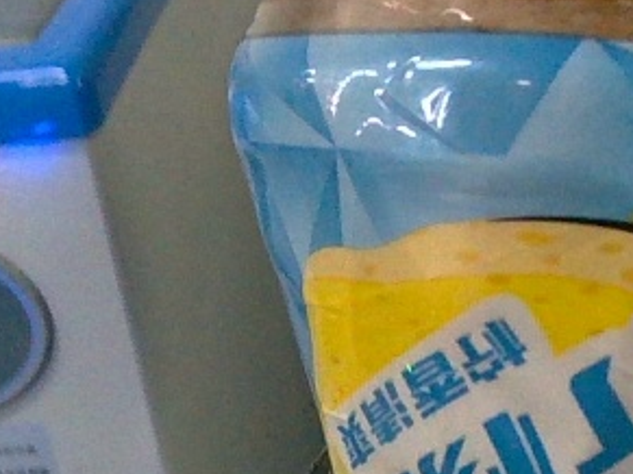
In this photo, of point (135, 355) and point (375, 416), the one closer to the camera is point (375, 416).
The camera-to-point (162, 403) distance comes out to 0.315 m.
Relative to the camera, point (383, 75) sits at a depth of 0.062 m.
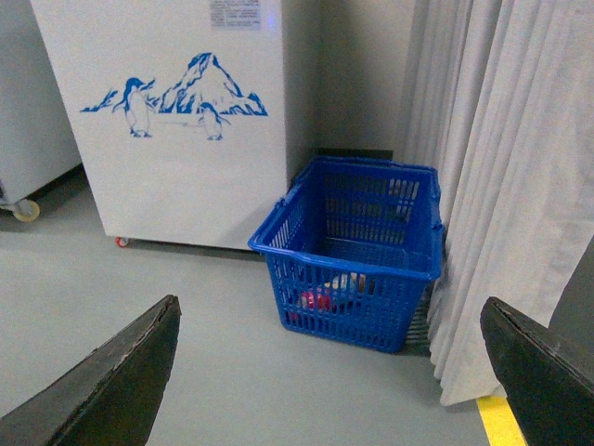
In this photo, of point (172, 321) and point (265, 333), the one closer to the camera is point (172, 321).
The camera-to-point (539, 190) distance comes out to 0.402 m.
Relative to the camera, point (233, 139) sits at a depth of 0.770 m.
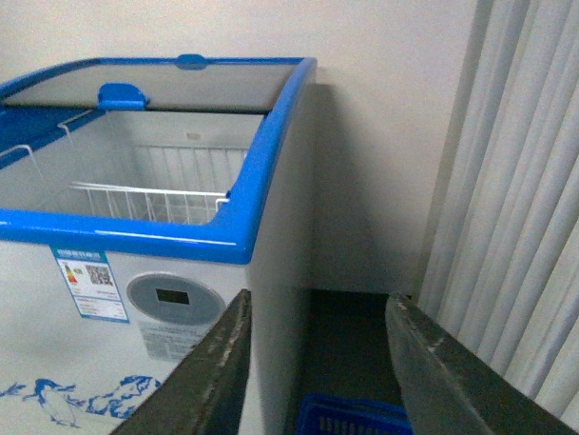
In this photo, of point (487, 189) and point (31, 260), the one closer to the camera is point (31, 260).
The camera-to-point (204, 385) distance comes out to 0.066 m.
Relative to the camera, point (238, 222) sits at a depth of 0.387 m.
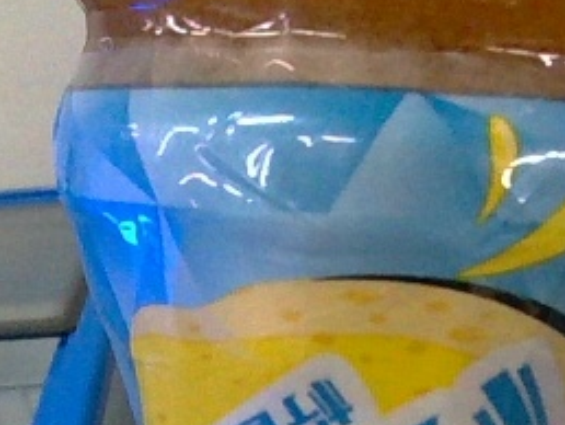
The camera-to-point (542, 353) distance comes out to 0.062 m.
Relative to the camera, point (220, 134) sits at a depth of 0.062 m.
